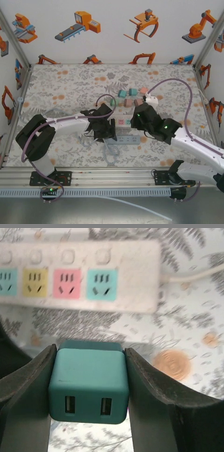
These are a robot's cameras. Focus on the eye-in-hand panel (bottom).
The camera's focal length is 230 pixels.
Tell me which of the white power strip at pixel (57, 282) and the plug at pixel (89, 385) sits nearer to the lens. That would be the plug.
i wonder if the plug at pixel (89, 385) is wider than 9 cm No.
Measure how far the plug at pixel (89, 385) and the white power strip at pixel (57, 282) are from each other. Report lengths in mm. I'd say 184 mm.
